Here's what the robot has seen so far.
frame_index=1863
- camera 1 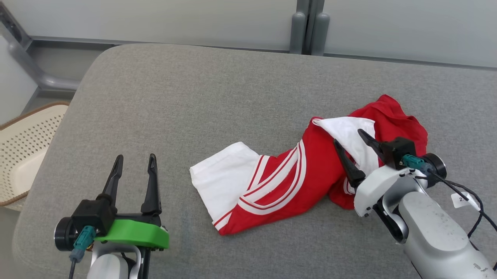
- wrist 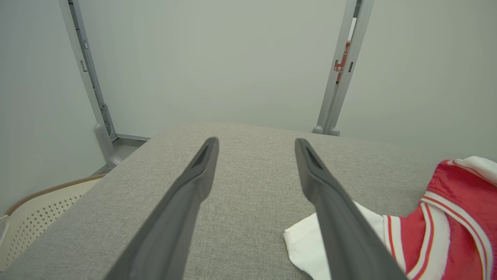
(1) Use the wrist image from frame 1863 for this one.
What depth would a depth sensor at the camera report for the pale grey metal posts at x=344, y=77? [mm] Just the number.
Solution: 681
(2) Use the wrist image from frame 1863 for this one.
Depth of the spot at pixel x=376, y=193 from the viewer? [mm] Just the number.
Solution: 276
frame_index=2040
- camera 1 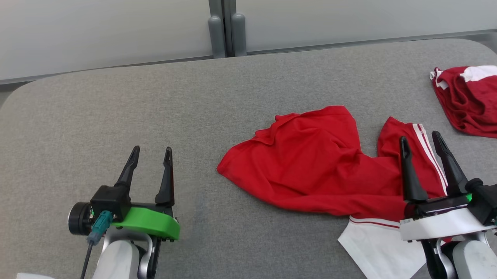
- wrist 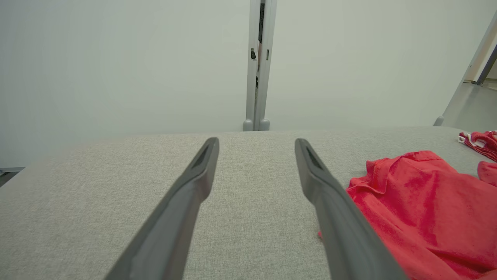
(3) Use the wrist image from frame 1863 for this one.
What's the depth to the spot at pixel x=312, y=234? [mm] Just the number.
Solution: 211
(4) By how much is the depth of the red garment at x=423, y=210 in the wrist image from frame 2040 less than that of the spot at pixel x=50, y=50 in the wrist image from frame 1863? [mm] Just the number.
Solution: 265
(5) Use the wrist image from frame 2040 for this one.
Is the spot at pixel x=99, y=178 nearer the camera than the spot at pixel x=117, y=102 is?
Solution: yes
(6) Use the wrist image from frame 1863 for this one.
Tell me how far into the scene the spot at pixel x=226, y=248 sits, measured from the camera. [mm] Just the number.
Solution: 202
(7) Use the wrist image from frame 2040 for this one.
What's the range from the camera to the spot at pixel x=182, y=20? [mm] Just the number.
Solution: 547
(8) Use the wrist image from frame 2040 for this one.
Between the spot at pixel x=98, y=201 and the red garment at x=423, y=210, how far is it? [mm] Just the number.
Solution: 390
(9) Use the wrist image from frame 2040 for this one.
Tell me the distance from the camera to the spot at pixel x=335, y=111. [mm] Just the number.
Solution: 795
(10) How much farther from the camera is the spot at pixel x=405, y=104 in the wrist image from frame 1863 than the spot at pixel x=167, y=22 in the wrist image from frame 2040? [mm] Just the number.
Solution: 145
